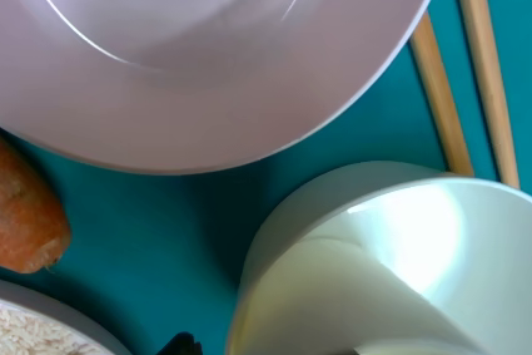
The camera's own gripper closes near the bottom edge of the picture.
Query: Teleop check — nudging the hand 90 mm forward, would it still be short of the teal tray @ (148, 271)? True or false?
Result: false
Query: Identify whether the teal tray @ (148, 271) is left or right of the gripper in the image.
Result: Left, that's it.
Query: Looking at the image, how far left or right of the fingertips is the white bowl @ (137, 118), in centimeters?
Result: It comes to 3.1 cm left.
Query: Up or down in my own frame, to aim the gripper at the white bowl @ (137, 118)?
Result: Shift up.
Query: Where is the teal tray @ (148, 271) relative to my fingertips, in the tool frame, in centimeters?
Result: Move the gripper 4.4 cm left, 2.1 cm down and 6.3 cm forward.
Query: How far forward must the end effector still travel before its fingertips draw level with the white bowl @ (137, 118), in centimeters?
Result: 3.2 cm in the pointing direction.
